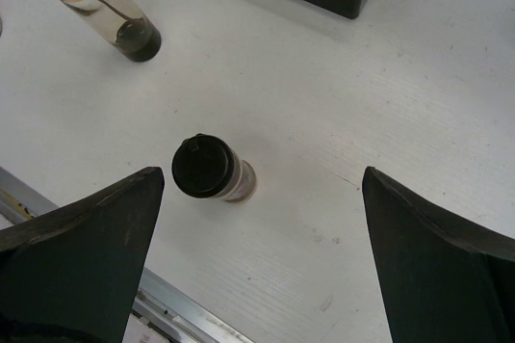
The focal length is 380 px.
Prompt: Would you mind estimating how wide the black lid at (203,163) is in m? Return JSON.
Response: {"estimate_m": 0.039}

